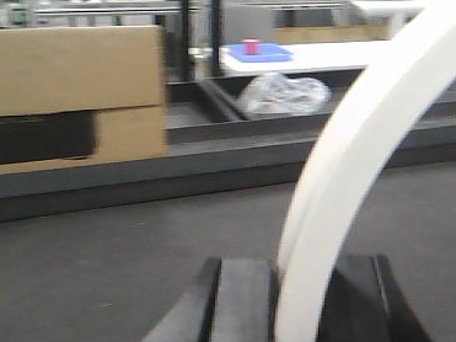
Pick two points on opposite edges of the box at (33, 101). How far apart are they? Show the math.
Actual size ≈ 20.8 cm
Edges: (31, 29), (36, 169)
Apparent size = √((36 - 31)² + (169 - 29)²) = 140 px
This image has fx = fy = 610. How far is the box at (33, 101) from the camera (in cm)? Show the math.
Distance from the camera = focal length · actual size / apparent size = 610 · 20.8 / 140 = 90.6 cm
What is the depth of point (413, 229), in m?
0.924
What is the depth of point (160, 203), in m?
0.993
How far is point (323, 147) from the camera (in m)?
0.114
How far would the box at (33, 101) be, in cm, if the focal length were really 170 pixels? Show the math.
Distance from the camera = focal length · actual size / apparent size = 170 · 20.8 / 140 = 25.3 cm
